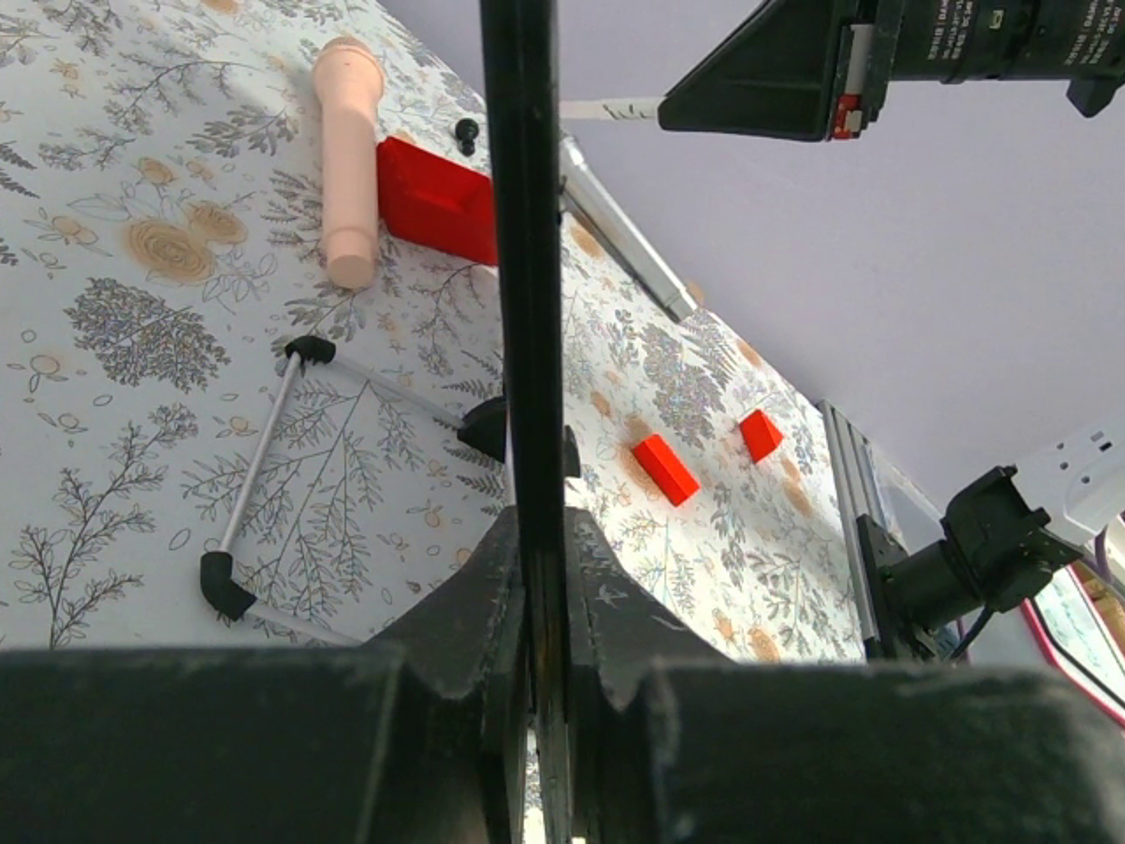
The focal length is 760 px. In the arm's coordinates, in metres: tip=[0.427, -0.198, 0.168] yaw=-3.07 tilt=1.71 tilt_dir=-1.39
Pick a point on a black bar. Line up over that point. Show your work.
Black bar: pixel (519, 57)
Where the gripper would land: (239, 804)
Offset right in the image ≈ -0.058 m, after correcting for the viewing angle (in raw pixels, the point is right of the landing spot)
Offset up in the image ≈ -0.035 m, after correcting for the viewing angle (in raw pixels, the point is above the landing spot)
Image right, in the arm's axes = (cos(yaw), sin(yaw)) = (cos(-3.07), sin(-3.07)) = (-0.997, -0.072)
Image up, in the arm's axes = (-sin(yaw), cos(yaw)) = (0.072, -0.997)
Move = offset right × image right + offset up × image up = -0.058 × (-0.997, -0.072) + (-0.035) × (0.072, -0.997) = (0.055, 0.039) m
Goal = tip + move = (0.427, -0.198) + (0.055, 0.039) = (0.482, -0.159) m
Distance to move = √(0.055² + 0.039²) = 0.067 m
Already lined up (within 0.02 m)? 0.067 ≥ 0.02, so no
